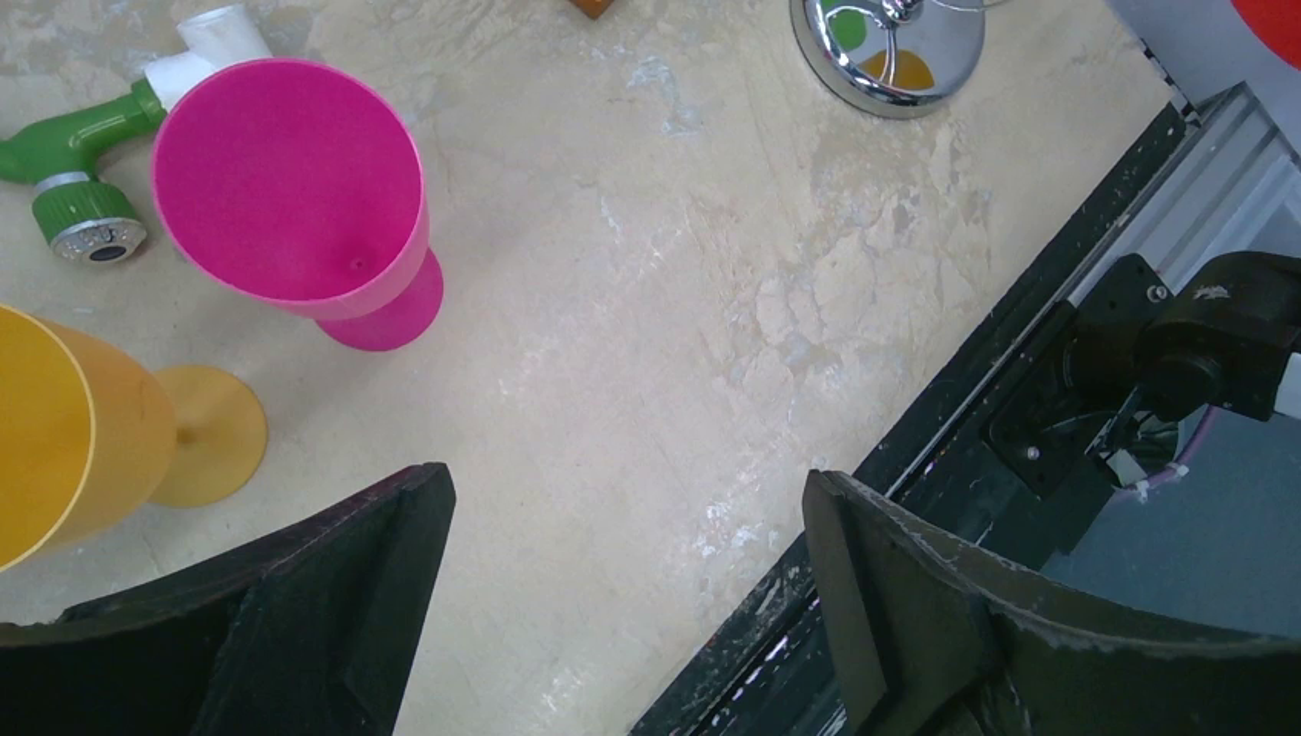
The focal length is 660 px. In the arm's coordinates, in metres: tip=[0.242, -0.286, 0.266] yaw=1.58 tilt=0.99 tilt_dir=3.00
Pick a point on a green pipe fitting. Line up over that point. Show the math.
Green pipe fitting: at (88, 218)
Spot straight below the gripper: (550, 468)
Offset right in the picture: about -0.225 m
Offset up in the picture: about 0.118 m
Picture right, in the arm's axes = (cos(yaw), sin(yaw)) = (cos(1.58), sin(1.58)) = (-0.009, 1.000)
Picture up, in the arm's axes = (-sin(yaw), cos(yaw)) = (-1.000, -0.009)
Move = offset right * picture right + offset up * picture up = -0.225 * (-0.009, 1.000) + 0.118 * (-1.000, -0.009) = (-0.116, -0.226) m
New position = tip + move = (0.242, -0.286) + (-0.116, -0.226) = (0.126, -0.512) m
Length of the move = sqrt((-0.116)^2 + (-0.226)^2) = 0.254 m
Lined up to begin with (within 0.02 m)? 0.254 >= 0.02, so no
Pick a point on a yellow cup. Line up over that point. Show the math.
Yellow cup: at (123, 436)
Spot straight below the gripper: (550, 468)
Offset right in the picture: about -0.148 m
Offset up in the picture: about 0.012 m
Picture right, in the arm's axes = (cos(yaw), sin(yaw)) = (cos(1.58), sin(1.58)) = (-0.009, 1.000)
Picture up, in the arm's axes = (-sin(yaw), cos(yaw)) = (-1.000, -0.009)
Move = offset right * picture right + offset up * picture up = -0.148 * (-0.009, 1.000) + 0.012 * (-1.000, -0.009) = (-0.011, -0.148) m
New position = tip + move = (0.242, -0.286) + (-0.011, -0.148) = (0.231, -0.434) m
Length of the move = sqrt((-0.011)^2 + (-0.148)^2) = 0.148 m
Lined up to begin with (within 0.02 m)? 0.148 >= 0.02, so no
